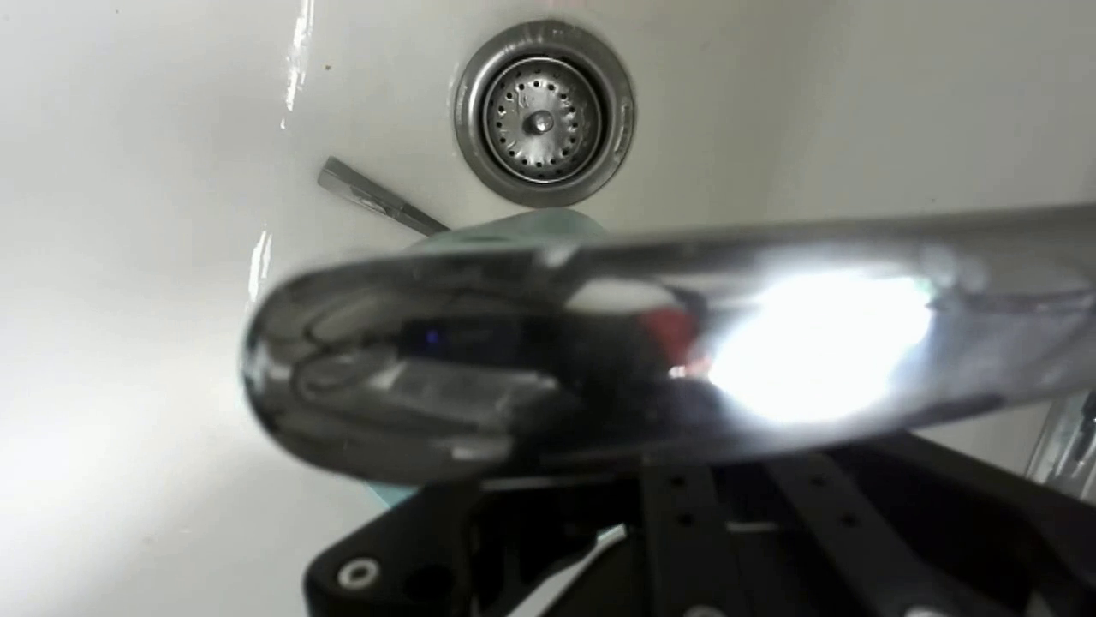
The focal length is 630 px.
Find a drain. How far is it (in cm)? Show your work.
Location: (545, 105)
Edges: (462, 77), (626, 151)
Size in pixels = sqrt((626 - 462)^2 + (151 - 77)^2) = 180 px
True size ≈ 11.6 cm
Distance = focal length * true size / size in pixels = 630 * 11.6 / 180 = 40.6 cm
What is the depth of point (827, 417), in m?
0.08
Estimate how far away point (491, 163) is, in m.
0.41
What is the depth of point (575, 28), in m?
0.40
